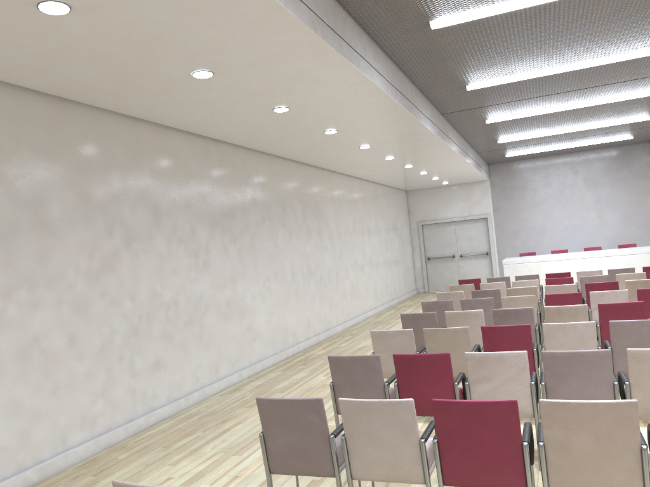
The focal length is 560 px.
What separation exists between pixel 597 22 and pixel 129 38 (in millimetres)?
5063

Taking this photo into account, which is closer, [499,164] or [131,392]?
[131,392]

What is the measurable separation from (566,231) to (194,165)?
531 inches

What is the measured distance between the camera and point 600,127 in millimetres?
12943

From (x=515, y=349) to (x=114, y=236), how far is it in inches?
168

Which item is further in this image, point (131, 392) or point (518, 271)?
point (518, 271)

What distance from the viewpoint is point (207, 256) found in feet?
25.3

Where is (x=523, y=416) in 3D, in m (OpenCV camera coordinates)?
(1.47, 1.28, 4.17)

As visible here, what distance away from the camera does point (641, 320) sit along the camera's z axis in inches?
191

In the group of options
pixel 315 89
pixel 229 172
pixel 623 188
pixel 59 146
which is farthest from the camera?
pixel 623 188

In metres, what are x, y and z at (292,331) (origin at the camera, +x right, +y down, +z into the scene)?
(-0.57, 1.55, 9.96)

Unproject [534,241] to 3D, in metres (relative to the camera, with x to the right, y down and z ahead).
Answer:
(6.60, -0.09, 17.77)

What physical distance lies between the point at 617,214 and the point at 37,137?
16.3m

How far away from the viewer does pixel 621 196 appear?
16.8 meters

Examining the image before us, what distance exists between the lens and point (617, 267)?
536 inches

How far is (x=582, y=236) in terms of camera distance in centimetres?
1726

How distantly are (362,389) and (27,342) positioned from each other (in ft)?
9.74

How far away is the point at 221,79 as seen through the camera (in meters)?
5.45

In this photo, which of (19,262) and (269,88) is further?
(269,88)

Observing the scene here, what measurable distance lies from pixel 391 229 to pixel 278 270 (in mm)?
7865

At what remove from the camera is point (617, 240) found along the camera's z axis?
55.5 feet

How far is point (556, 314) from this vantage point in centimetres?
624

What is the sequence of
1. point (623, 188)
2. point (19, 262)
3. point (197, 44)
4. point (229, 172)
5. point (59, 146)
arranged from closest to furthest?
point (197, 44) → point (19, 262) → point (59, 146) → point (229, 172) → point (623, 188)
